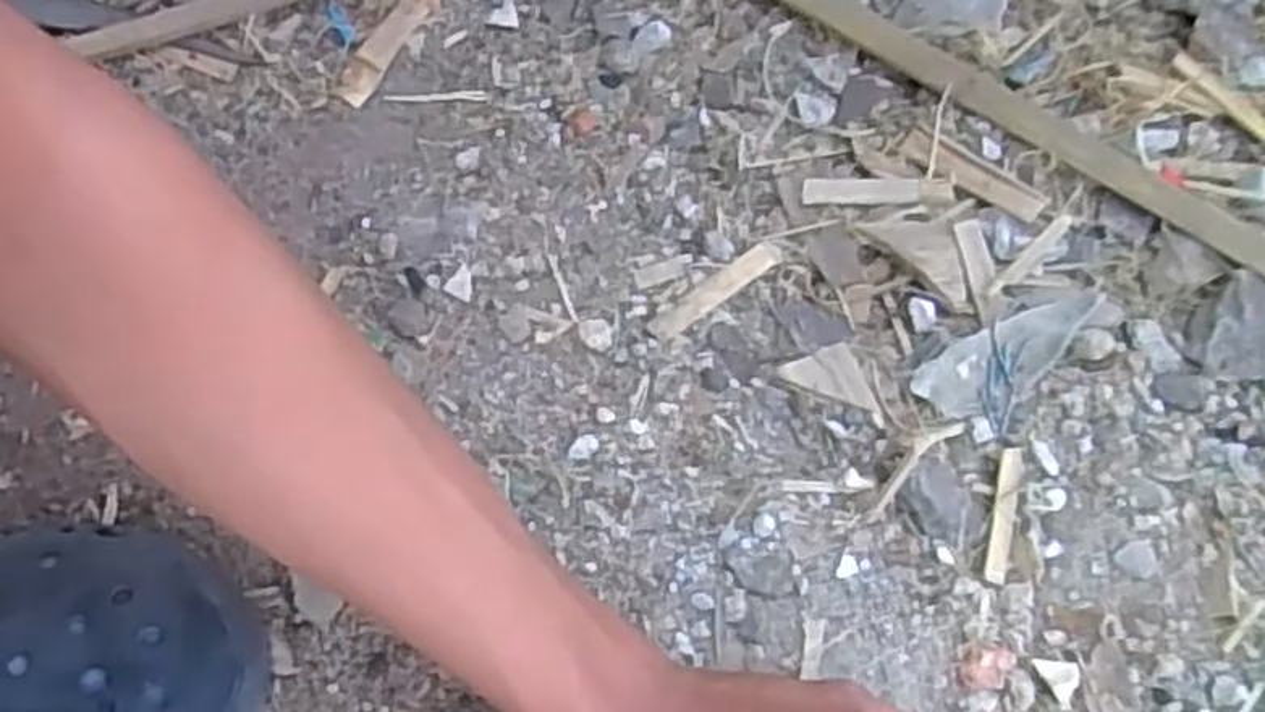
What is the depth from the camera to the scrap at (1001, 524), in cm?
48.6
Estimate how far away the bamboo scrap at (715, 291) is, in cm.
53.8
